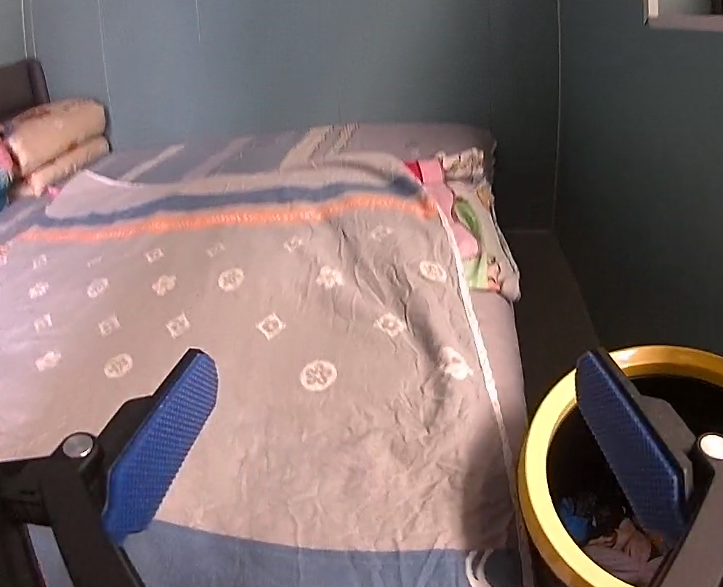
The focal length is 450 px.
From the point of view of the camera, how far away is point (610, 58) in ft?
2.984

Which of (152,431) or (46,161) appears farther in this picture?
(46,161)

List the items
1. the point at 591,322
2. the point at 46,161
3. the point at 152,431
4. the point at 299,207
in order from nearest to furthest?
the point at 152,431
the point at 299,207
the point at 591,322
the point at 46,161

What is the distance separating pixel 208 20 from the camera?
157.2cm

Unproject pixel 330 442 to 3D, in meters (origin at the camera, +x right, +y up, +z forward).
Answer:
(-0.032, -0.152, 0.436)

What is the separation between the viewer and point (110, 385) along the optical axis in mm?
532

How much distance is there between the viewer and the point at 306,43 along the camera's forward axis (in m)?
1.568

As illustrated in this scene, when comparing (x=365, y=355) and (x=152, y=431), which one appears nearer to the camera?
(x=152, y=431)

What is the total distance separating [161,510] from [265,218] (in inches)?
24.59

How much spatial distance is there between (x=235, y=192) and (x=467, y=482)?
2.684ft

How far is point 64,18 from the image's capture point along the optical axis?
5.401 ft

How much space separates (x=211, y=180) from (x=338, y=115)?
33.74 inches

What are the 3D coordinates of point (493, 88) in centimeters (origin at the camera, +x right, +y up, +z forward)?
(49.9, 77.3, 152.5)

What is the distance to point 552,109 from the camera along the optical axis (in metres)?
1.514

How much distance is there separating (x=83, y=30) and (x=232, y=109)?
1027 mm

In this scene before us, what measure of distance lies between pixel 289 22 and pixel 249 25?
18.2 cm

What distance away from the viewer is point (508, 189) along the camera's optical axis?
1734 mm

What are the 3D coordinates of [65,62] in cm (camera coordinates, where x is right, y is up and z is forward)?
(-164.9, 114.7, 178.3)

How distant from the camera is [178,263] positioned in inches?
30.36

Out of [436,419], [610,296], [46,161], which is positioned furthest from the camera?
[46,161]

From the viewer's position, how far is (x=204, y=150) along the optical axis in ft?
5.487

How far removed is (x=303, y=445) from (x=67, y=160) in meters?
1.871

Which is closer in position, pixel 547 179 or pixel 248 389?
pixel 248 389
